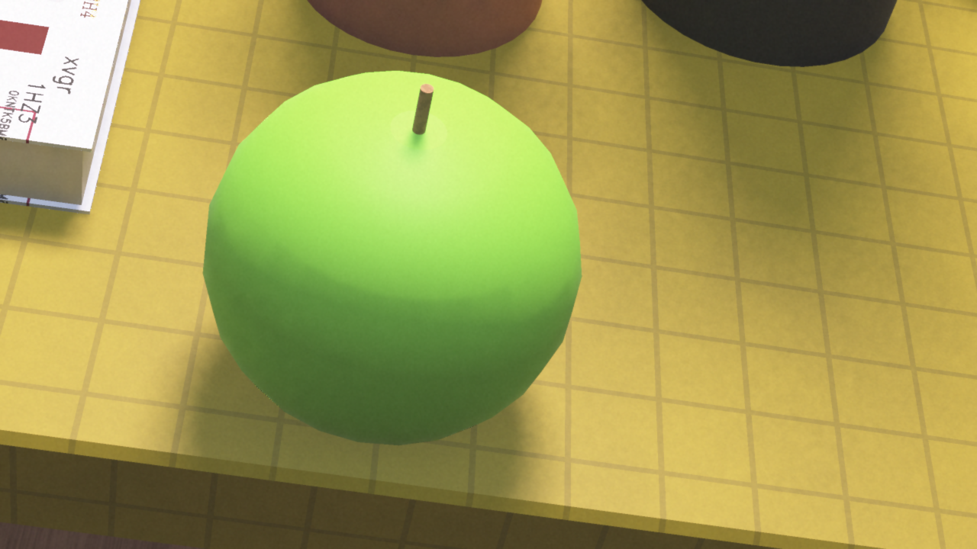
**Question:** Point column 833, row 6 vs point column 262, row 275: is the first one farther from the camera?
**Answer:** yes

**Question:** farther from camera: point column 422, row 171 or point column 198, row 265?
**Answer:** point column 198, row 265

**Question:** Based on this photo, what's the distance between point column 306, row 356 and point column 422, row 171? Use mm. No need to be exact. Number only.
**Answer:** 39

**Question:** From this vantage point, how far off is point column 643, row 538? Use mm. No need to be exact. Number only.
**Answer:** 375

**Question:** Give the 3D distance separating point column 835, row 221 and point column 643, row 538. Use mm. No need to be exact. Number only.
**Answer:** 108

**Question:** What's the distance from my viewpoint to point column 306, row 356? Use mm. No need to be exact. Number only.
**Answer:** 334

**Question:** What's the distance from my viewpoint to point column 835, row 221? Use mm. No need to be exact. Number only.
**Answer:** 443

